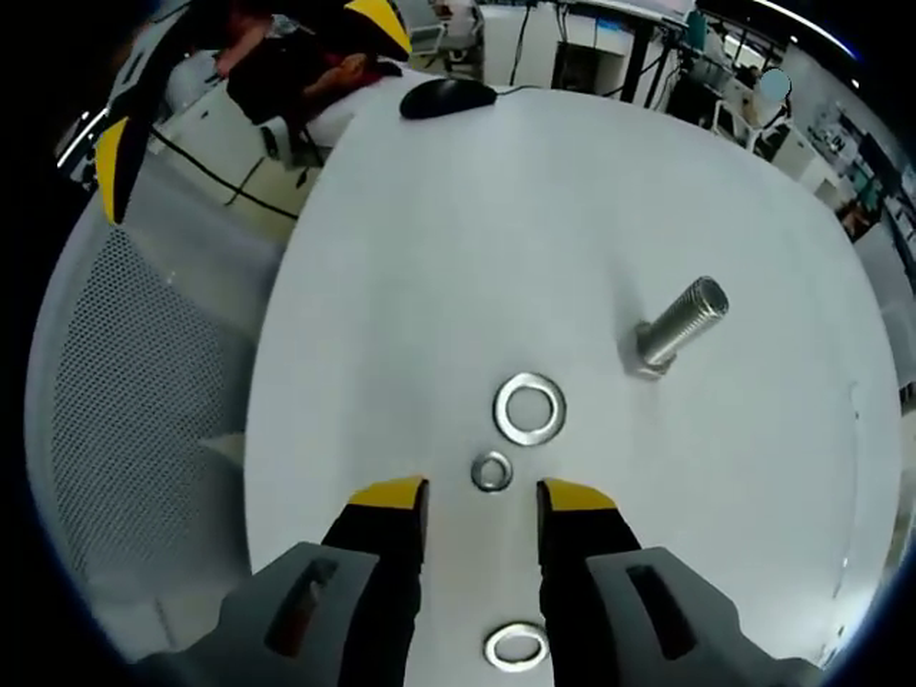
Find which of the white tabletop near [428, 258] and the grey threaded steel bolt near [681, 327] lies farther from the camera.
the white tabletop
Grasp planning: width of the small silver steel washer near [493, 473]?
roughly 1.9 centimeters
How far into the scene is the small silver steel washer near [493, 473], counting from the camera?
roughly 12.8 centimeters
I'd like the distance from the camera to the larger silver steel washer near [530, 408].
roughly 13.8 centimeters
